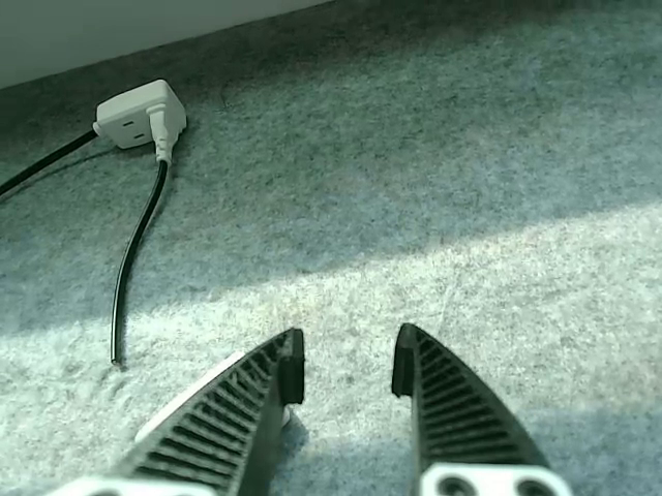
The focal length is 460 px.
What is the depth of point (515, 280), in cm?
18.8
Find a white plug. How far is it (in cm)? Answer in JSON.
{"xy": [146, 114], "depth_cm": 28.6}
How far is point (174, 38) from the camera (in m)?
0.390
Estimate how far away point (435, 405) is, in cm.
9.8
